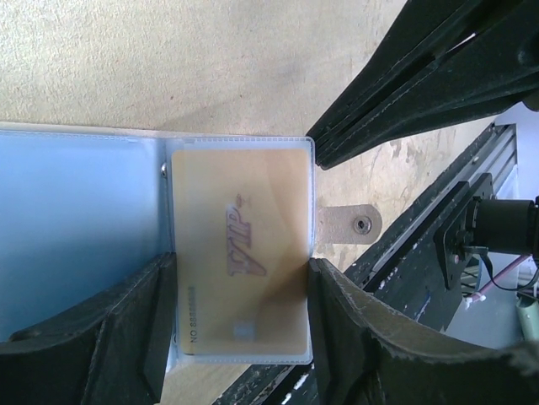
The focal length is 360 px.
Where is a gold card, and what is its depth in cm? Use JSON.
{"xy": [240, 189], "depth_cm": 14.2}
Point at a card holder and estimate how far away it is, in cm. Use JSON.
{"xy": [87, 202], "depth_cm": 12.6}
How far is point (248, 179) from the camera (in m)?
0.14
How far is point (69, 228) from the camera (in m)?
0.12
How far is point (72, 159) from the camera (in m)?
0.12
